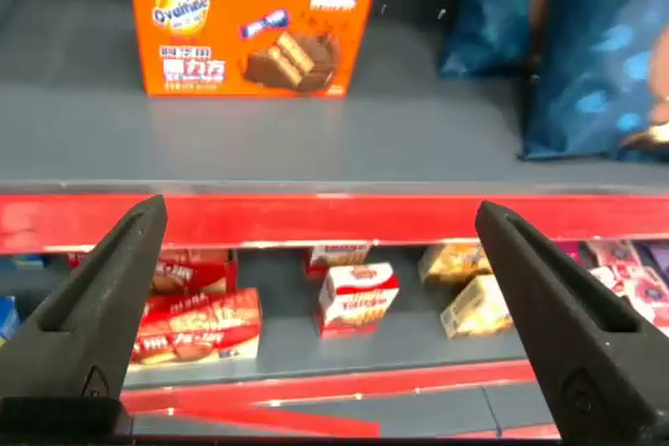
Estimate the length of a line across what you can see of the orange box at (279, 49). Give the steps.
True span ~ 16.2 cm
Opposite edges: (139, 49), (358, 49)
Span in pixels = 358 - 139 = 219 px
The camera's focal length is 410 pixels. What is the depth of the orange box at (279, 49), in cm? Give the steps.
Depth = focal length * true span / span in pixels = 410 * 16.2 / 219 = 30.3 cm
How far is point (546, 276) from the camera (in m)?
0.090
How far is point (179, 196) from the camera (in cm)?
25.7
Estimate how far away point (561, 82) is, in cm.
31.6
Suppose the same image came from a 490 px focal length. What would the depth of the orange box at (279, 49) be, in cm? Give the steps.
Depth = focal length * true span / span in pixels = 490 * 16.2 / 219 = 36.2 cm
